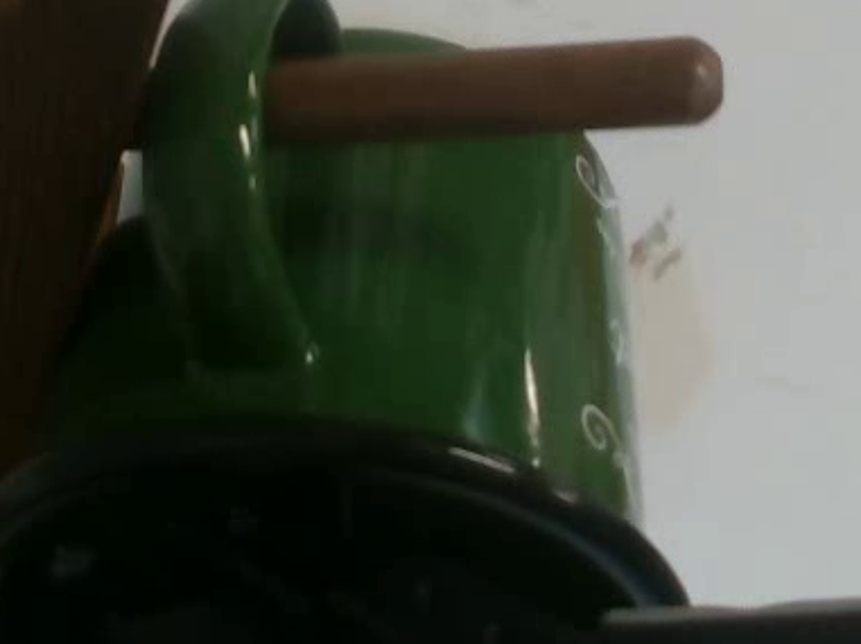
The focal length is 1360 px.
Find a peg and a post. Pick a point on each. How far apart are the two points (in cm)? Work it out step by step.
Peg: at (507, 91), depth ~ 13.8 cm
Post: at (57, 71), depth ~ 13.2 cm
Gap across the image ~ 4.4 cm
Depth gap = 13.8 - 13.2 = 0.6 cm
Total distance = sqrt(gap across the image**2 + depth gap**2) = sqrt(4.4**2 + 0.6**2) = 4.4 cm
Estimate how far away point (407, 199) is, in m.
0.163
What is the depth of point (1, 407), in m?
0.188
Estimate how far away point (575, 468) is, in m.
0.152
